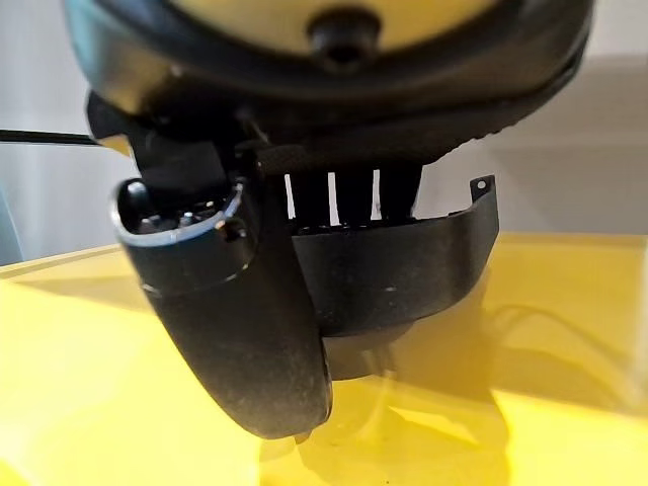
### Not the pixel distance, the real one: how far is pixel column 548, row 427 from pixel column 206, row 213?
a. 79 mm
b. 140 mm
b.

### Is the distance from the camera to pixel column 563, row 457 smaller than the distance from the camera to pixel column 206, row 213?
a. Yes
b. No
b.

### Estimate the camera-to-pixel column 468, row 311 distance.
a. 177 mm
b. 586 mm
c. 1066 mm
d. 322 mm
a.

